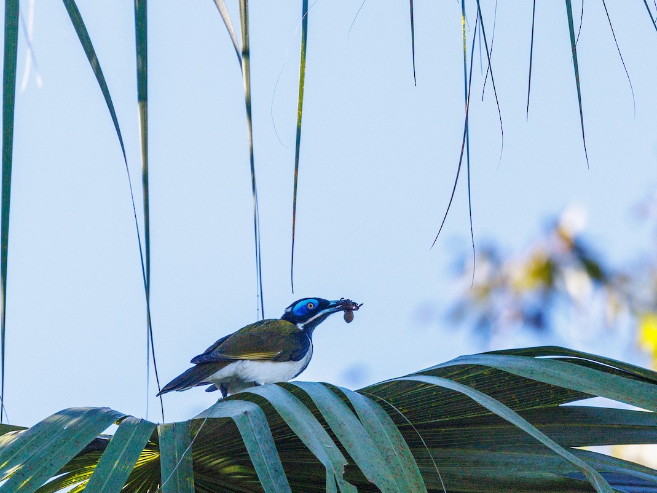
Can u tell how long the bird is Approx. 27 cm
Tell me how wide the bird is. Approx. 8 cm
Camera-to-bird range? Approx. 167 cm
